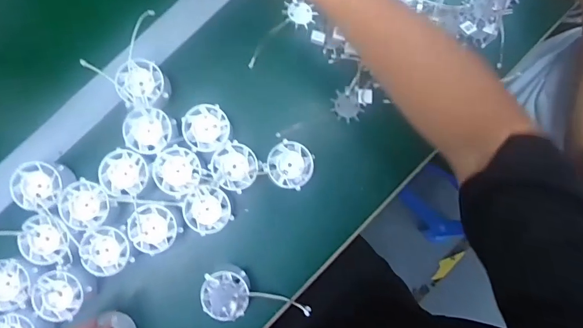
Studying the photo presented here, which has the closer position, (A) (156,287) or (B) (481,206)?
(B) (481,206)

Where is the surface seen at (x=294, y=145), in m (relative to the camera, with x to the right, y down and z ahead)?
(0.003, -0.020, 0.434)

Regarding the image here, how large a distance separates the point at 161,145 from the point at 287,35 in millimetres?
188

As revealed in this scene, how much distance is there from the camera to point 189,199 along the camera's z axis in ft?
1.369

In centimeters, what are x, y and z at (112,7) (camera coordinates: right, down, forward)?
(-25.0, -21.9, 55.1)

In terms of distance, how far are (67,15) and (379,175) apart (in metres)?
0.461

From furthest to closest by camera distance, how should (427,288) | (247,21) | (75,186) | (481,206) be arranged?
(427,288)
(247,21)
(75,186)
(481,206)

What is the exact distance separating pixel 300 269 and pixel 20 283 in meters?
0.290

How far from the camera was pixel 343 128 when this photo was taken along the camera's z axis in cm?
46.3

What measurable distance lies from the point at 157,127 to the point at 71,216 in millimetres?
125

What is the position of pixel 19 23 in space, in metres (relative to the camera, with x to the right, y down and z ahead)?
(-0.345, -0.178, 0.501)

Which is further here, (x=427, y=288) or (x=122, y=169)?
(x=427, y=288)

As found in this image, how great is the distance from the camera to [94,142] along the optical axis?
1.470ft

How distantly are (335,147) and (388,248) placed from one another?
0.855 metres

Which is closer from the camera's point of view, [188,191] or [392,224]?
[188,191]

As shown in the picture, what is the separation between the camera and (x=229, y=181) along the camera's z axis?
1.391ft

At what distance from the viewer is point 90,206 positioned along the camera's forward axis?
0.413 m

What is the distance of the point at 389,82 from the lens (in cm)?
36.3

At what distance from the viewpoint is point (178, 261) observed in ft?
1.595

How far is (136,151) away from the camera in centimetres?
41.5

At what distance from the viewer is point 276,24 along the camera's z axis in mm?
453

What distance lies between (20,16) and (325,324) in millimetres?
620

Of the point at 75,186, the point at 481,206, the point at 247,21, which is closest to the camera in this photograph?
the point at 481,206
